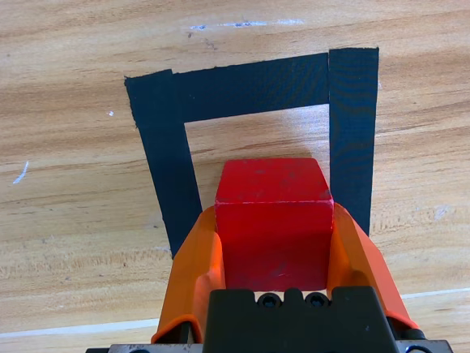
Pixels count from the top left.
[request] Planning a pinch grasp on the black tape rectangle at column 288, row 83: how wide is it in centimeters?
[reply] 1.9 cm
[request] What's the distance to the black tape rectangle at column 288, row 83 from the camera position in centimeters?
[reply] 13.0 cm
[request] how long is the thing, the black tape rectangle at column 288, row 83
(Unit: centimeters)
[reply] 6.1 cm
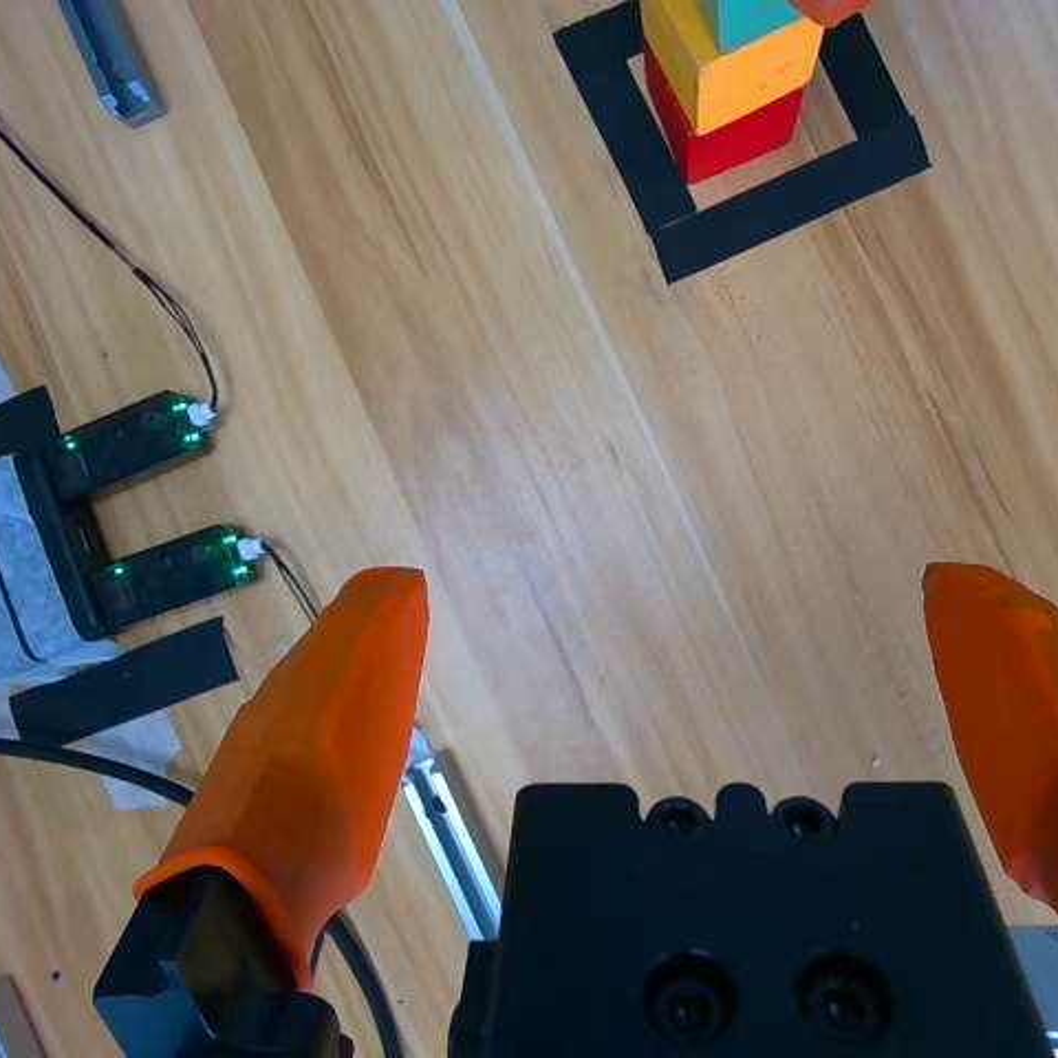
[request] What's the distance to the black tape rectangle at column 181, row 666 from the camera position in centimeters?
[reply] 31.9 cm
